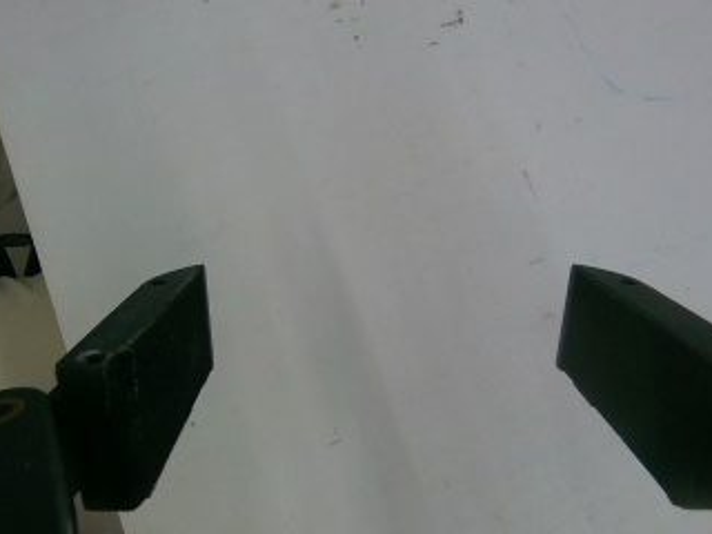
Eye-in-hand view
1. The surface at (x=101, y=499) is how far from the surface at (x=368, y=110)? Tell me briefly.
I'd say 216 mm.
2. how far between the surface at (x=139, y=205) and the bare worktop located at (x=372, y=167)
Tell me briefly.
About 116 mm apart.
3. Estimate the camera's range to the bare worktop located at (x=372, y=167). Tell me briefly.
Roughly 242 mm from the viewpoint.
4. What's farther from the viewpoint: the surface at (x=363, y=481) or the surface at (x=74, y=441)? Tell me briefly.
The surface at (x=363, y=481) lies farther out.
5. The surface at (x=673, y=434) — depth? Tell me briefly.
It's 73 mm away.
6. distance from camera to the surface at (x=101, y=499)? Tell me briefly.
The depth is 70 mm.
